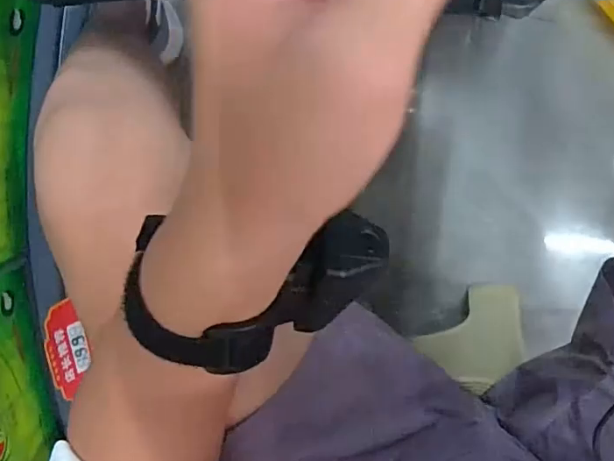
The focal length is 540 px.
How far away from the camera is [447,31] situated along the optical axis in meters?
0.680

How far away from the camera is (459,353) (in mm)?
592

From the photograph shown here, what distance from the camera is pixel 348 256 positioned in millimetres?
227

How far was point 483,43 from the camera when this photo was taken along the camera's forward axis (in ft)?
2.206

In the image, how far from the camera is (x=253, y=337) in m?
0.219

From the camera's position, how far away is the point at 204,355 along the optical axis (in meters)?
0.211

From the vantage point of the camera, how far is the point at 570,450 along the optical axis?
1.268ft

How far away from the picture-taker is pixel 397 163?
0.738 m

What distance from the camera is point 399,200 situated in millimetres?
750
